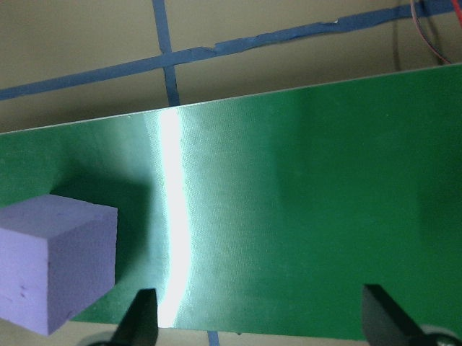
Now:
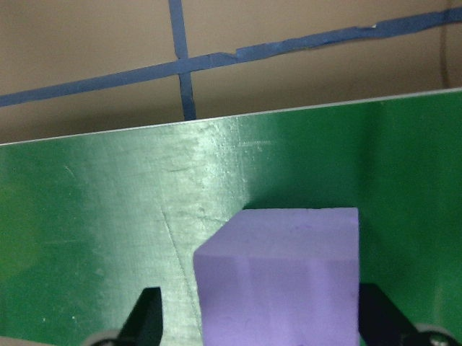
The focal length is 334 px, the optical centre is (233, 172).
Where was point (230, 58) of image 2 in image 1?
[210, 51]
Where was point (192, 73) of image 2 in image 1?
[176, 66]
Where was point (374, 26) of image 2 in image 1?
[336, 21]
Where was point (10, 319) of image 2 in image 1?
hidden
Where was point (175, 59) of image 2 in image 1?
[160, 53]
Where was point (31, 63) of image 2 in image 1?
[24, 59]
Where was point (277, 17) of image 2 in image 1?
[251, 14]
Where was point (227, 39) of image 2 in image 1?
[206, 34]
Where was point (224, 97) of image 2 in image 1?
[205, 88]
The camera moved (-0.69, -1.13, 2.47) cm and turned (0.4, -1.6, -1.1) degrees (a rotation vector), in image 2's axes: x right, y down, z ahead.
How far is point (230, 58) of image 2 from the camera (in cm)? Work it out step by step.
Same point in image 1: (210, 51)
Lens distortion: small
Without the rotation = (210, 51) rotated by (-0.4, 1.6, 1.1) degrees = (222, 53)
Shift in x = 222 - 230 = -8 px, too small to triangulate
Estimated depth ~ 23.3 cm
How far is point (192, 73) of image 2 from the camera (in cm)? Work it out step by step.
Same point in image 1: (176, 66)
Lens distortion: small
Without the rotation = (176, 66) rotated by (-0.4, 1.6, 1.1) degrees = (188, 68)
Shift in y = 68 - 73 = -5 px, too small to triangulate
Estimated depth ~ 24.5 cm
